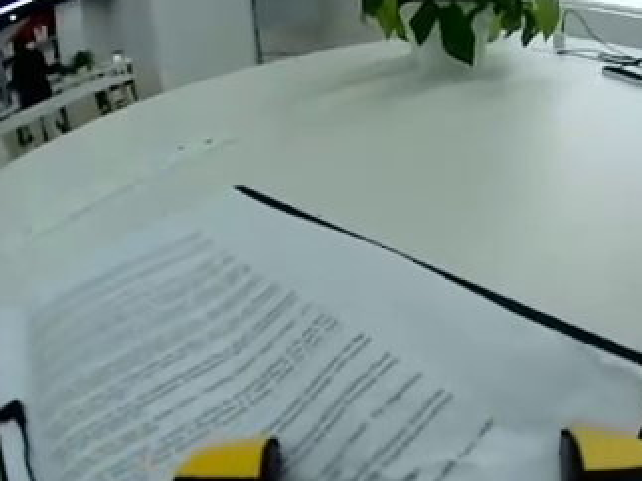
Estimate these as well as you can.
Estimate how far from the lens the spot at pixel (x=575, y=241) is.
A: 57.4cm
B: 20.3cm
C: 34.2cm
B
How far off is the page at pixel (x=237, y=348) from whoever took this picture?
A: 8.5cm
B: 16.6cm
B
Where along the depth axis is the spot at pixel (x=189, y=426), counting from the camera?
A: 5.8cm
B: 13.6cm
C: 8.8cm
B
